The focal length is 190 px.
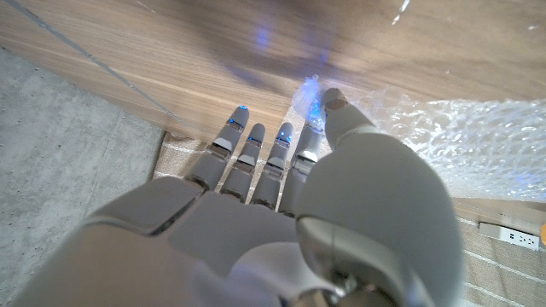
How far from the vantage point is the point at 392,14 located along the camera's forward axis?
9.1 cm

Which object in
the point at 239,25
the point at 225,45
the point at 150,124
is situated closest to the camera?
the point at 239,25

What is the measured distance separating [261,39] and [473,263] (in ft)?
3.642

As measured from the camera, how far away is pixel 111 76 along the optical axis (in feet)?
0.981

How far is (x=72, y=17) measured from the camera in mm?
171

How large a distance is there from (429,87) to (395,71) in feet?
0.093

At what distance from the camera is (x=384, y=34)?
102 millimetres

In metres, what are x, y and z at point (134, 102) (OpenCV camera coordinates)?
(-0.332, -0.124, 0.443)

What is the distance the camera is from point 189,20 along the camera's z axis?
0.134 metres

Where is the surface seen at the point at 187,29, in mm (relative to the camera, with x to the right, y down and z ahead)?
(-68, -92, 144)

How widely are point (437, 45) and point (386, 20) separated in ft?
0.102

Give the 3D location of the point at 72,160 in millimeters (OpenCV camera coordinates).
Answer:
(-514, 1, 477)

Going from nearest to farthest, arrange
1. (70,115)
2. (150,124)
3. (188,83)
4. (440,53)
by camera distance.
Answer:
1. (440,53)
2. (188,83)
3. (70,115)
4. (150,124)

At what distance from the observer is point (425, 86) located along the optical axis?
0.430 feet

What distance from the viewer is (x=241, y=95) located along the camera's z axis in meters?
0.230

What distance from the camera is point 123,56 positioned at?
22.0 cm

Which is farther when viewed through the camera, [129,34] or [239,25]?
[129,34]

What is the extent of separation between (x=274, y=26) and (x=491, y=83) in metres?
0.135

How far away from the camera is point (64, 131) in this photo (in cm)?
44.5

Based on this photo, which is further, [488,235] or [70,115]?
[488,235]

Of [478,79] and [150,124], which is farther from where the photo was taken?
[150,124]

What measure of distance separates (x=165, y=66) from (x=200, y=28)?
104 mm

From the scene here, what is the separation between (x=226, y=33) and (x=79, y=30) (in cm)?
17.3
